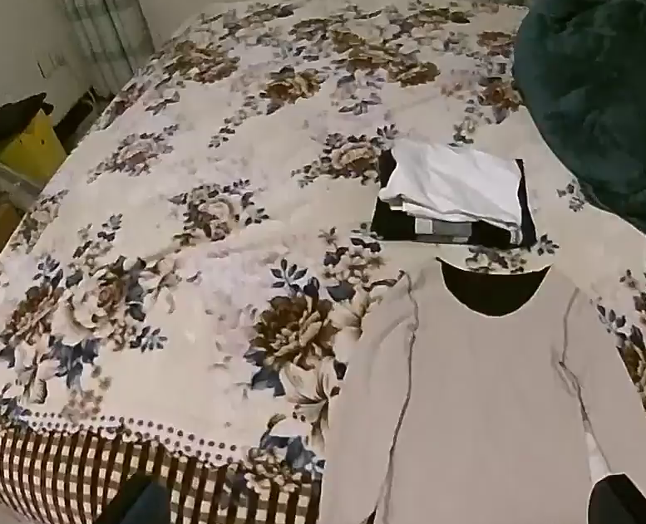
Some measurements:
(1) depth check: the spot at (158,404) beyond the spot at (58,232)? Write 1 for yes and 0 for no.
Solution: 0
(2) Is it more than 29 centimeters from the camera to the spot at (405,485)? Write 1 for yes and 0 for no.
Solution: 1
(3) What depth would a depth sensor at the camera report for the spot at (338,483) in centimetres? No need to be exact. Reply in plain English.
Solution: Estimated at 71 centimeters.
